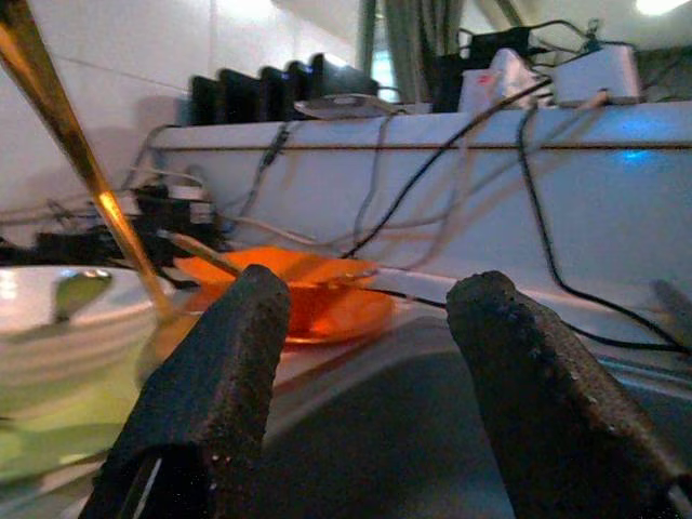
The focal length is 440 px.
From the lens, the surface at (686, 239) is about 37.0 cm away.
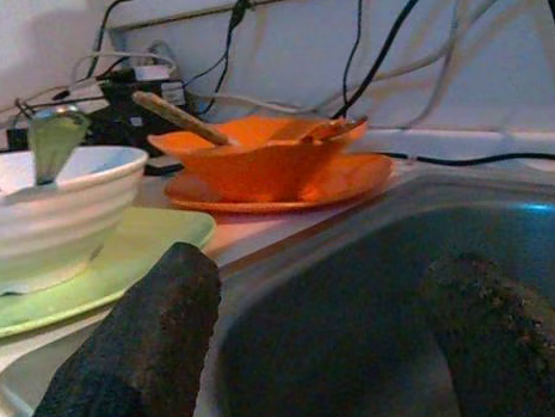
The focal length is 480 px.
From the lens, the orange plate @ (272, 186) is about 38.5 cm away.
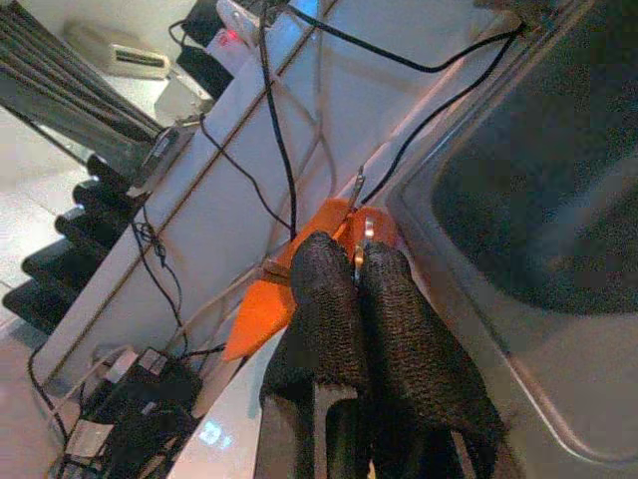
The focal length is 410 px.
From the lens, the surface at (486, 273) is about 24.4 cm away.
